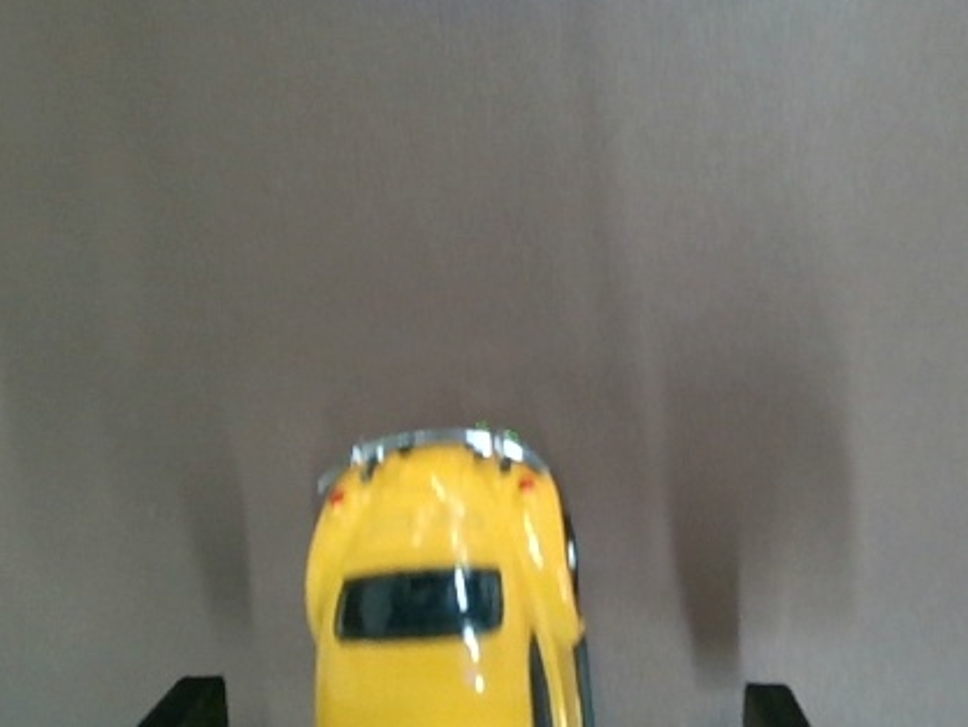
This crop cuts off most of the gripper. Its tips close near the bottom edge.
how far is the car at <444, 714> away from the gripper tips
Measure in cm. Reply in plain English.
Right now, the car at <444, 714> is 3.3 cm from the gripper tips.
